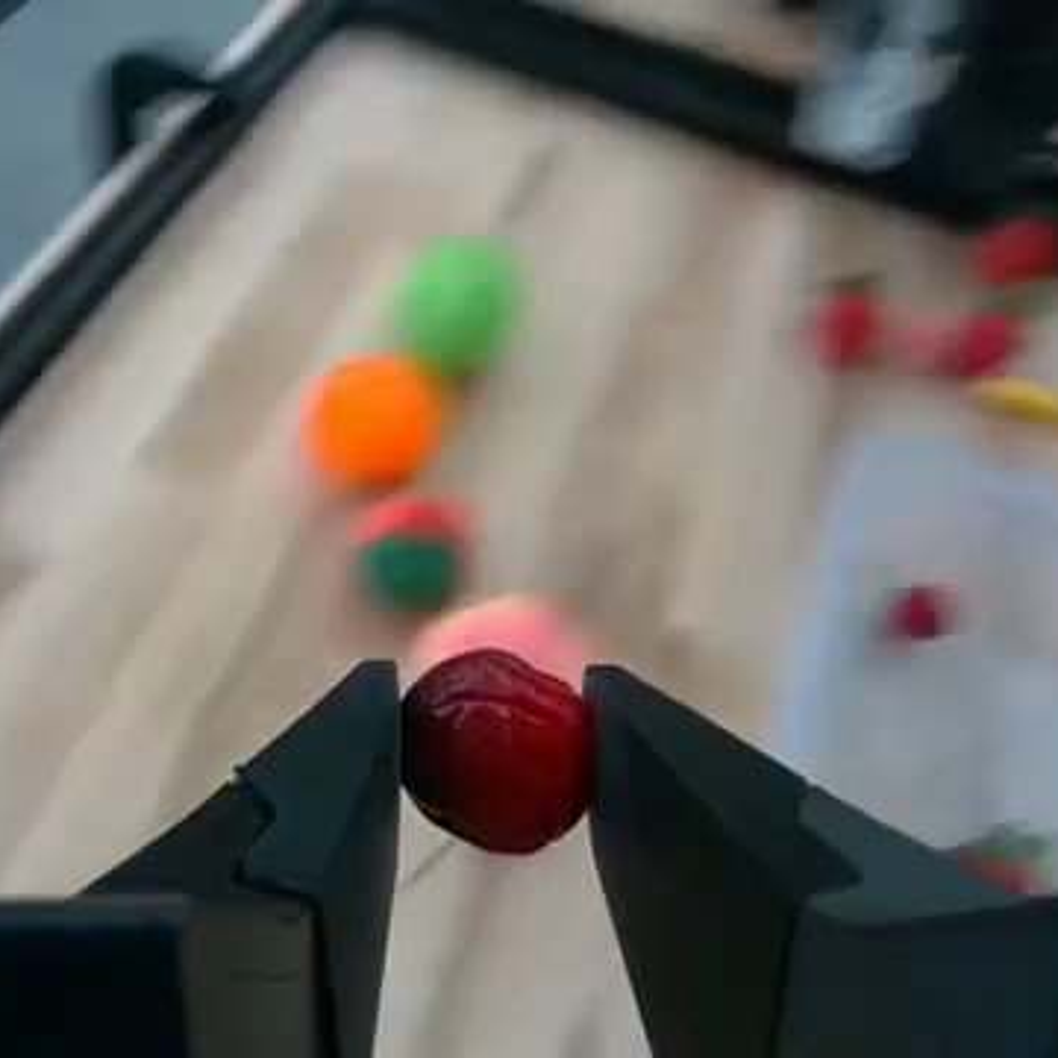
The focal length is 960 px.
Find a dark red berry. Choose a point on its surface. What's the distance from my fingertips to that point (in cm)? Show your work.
Where the fingertips would meet: at (490, 705), depth ≈ 11.0 cm
Dark red berry: at (495, 718), depth ≈ 9.6 cm
Ahead = object depth - fingertip depth = 9.6 - 11.0 = -1.4 cm
Right of the fingertips ≈ -0.1 cm
Down from the fingertips ≈ -0.1 cm
Distance = √(ahead² + right² + down²) = √((-1.4)² + (-0.1)² + (-0.1)²) = 1.4 cm
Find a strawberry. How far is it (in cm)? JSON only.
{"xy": [1018, 251], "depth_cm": 49.8}
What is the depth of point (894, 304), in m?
0.50
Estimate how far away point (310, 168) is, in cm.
49.7
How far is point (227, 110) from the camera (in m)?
0.48
